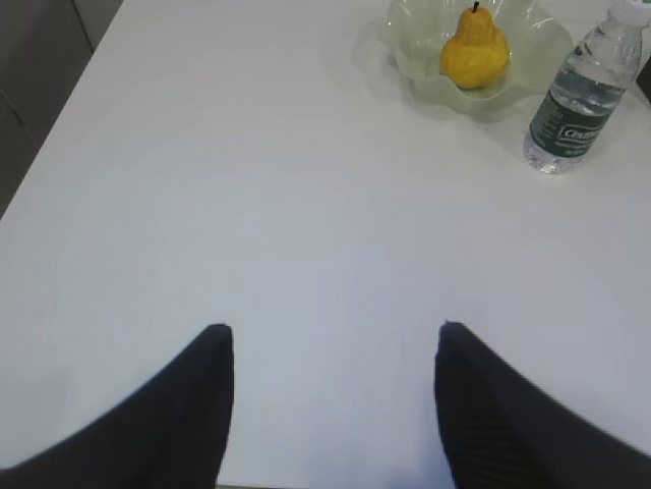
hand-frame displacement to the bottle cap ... 23.5 cm to the right; 8.7 cm up; 33.5 cm forward
